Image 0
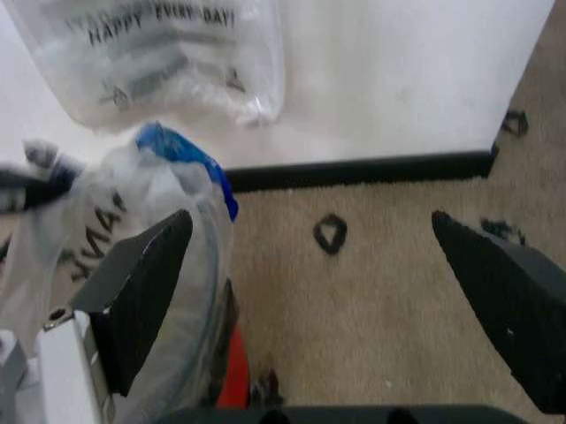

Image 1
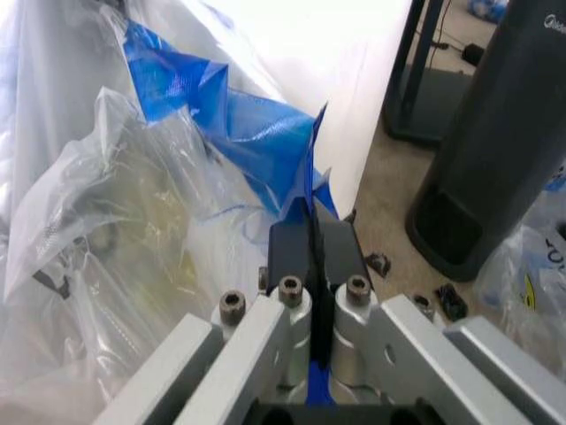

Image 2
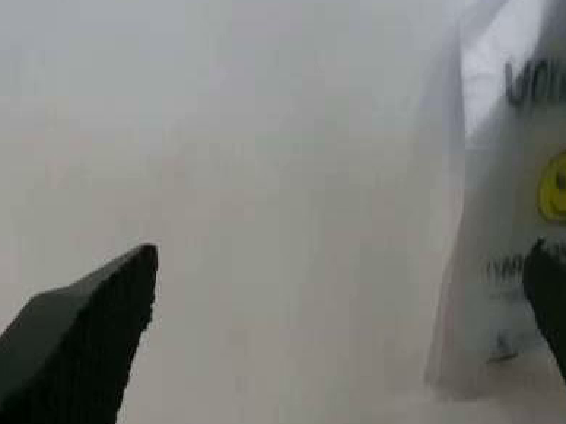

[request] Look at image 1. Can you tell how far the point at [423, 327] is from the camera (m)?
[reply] 0.069 meters
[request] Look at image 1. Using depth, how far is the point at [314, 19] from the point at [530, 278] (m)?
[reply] 0.701 meters
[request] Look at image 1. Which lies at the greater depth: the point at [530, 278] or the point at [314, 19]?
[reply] the point at [530, 278]
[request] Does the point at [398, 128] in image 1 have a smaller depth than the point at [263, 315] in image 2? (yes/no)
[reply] no
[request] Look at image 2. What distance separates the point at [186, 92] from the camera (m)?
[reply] 0.552 meters
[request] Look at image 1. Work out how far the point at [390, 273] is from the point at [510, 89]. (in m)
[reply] 0.410 meters
